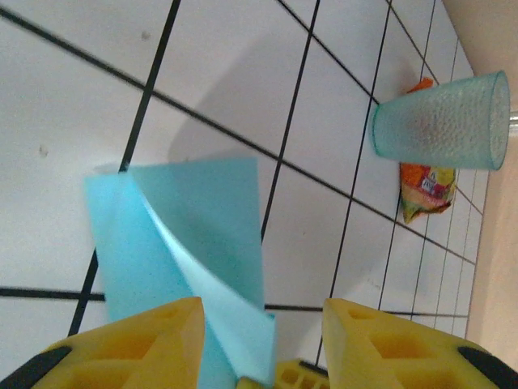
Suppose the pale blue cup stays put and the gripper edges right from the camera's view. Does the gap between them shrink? yes
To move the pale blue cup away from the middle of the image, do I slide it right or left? right
